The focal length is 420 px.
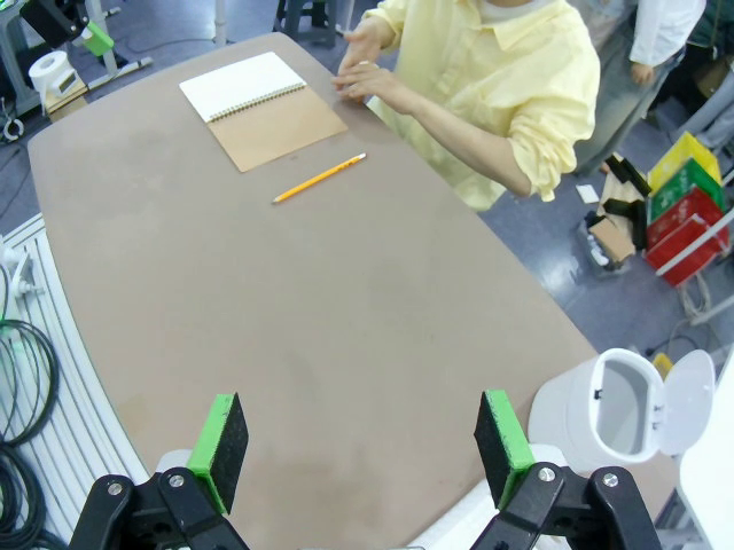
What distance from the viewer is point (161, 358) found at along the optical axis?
46.5 centimetres

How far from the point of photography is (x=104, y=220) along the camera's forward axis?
53.1 cm

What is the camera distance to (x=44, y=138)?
22.79 inches

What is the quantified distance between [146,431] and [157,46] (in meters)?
2.571

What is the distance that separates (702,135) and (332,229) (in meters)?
3.536

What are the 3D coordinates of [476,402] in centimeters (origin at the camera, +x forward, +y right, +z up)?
(51.1, 14.0, -15.1)

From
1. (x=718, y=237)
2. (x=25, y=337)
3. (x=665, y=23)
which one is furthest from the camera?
(x=718, y=237)

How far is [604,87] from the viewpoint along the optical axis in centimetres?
154.6

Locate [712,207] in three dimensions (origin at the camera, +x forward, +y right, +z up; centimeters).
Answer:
(154.8, 172.9, 38.9)

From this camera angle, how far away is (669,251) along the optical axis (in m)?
1.818

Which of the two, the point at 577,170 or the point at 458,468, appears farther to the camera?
the point at 577,170

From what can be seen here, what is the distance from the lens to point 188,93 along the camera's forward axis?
0.672 m

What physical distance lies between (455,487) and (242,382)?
0.942 ft

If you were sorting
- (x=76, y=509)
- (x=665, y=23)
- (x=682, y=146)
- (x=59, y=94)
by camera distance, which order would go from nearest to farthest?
(x=76, y=509), (x=665, y=23), (x=59, y=94), (x=682, y=146)

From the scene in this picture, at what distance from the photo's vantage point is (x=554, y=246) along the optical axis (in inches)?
73.59

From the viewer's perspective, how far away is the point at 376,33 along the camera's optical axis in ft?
2.365

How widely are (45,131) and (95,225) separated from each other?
0.993ft

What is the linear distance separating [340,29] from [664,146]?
2.697 m

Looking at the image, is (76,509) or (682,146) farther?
(682,146)

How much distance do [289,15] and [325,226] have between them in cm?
196.9

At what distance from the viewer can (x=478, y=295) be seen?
23.01 inches

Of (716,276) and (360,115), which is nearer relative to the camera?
(360,115)

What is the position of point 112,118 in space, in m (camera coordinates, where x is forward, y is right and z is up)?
(0.621, -0.467, 0.306)
